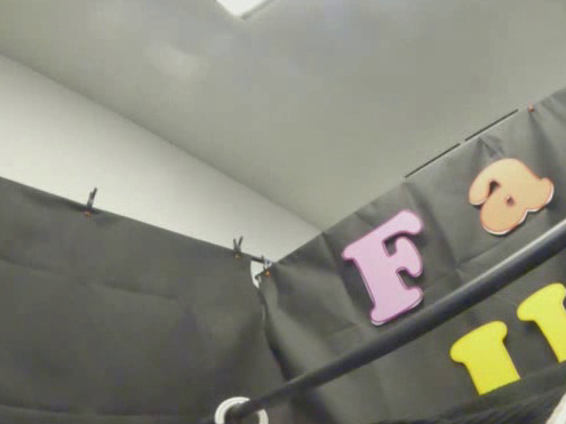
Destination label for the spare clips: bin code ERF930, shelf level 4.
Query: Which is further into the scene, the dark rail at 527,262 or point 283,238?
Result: point 283,238
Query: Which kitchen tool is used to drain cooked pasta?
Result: A colander
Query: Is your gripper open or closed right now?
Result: Can't tell, it isn't clearly visible
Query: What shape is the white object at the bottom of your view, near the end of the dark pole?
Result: A round ring
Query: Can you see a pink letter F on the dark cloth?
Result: Yes, there is a pink letter F on the dark cloth.
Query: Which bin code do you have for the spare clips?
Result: The bin code for the spare clips is ERF930.
